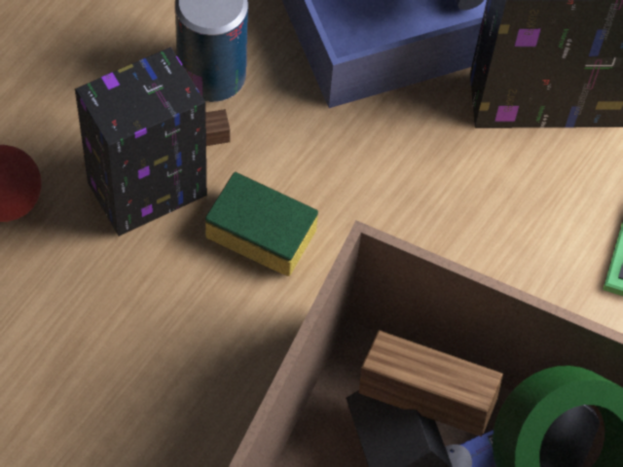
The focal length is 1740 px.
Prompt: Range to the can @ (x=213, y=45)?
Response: 1.57 m

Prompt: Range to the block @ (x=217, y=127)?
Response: 1.62 m

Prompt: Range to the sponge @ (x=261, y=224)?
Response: 1.56 m

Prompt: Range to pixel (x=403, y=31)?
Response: 1.71 m

